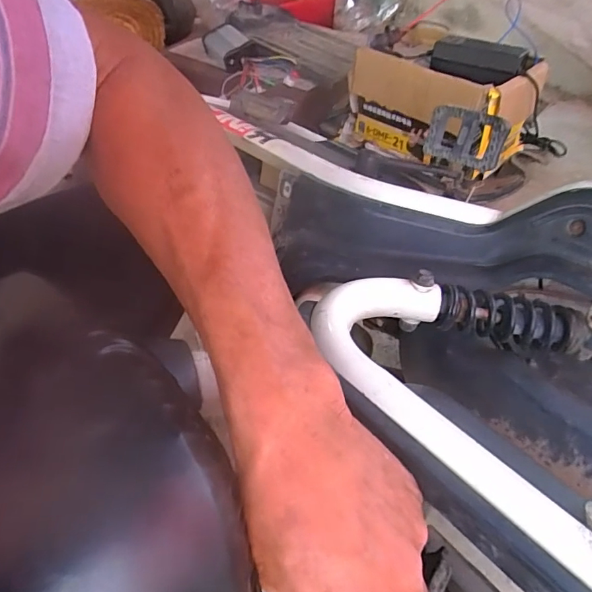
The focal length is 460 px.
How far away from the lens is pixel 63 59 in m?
0.22

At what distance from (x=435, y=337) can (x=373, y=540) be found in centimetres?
26.2

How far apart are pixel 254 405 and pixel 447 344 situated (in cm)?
26.9

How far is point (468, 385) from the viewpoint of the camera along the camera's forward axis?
14.94 inches

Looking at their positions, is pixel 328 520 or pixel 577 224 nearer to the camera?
pixel 328 520

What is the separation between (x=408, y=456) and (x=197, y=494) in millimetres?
118

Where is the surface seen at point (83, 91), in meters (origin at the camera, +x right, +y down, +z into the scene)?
(-0.106, -0.102, 0.230)

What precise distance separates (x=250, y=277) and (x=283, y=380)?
2.14 inches

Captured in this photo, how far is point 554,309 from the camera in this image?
417mm

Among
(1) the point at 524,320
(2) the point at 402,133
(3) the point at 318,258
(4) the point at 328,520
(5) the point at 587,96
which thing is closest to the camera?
(4) the point at 328,520

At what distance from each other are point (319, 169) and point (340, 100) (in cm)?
73.4

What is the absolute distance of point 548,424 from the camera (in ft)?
1.12

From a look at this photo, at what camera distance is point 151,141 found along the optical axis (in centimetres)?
24.1

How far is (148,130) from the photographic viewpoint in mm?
241

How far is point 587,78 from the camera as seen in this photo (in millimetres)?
1238

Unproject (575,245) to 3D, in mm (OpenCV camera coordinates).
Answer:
(255, -46, 421)

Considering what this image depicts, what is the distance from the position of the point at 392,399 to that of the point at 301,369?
82 millimetres

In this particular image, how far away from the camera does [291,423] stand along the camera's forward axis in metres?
0.21

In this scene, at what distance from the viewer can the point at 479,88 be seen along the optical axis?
2.615 ft

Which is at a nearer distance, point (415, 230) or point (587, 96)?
point (415, 230)

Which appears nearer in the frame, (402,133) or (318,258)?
(318,258)

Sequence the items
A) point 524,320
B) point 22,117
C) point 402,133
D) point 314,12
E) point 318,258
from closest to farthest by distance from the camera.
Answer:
1. point 22,117
2. point 524,320
3. point 318,258
4. point 402,133
5. point 314,12

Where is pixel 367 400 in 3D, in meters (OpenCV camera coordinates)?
(0.042, 0.061, 0.273)
